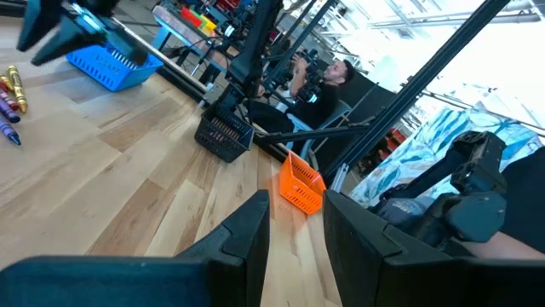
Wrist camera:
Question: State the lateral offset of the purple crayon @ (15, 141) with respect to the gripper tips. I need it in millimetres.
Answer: Left: 267 millimeters

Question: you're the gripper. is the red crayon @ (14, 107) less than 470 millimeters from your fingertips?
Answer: Yes

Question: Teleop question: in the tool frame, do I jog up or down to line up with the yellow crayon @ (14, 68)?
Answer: Up

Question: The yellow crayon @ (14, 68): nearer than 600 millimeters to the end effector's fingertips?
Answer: Yes

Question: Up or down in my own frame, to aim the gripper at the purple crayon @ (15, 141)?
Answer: Down

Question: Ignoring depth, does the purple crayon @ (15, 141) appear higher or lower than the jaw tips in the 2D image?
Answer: Higher

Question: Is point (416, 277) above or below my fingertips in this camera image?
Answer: Below

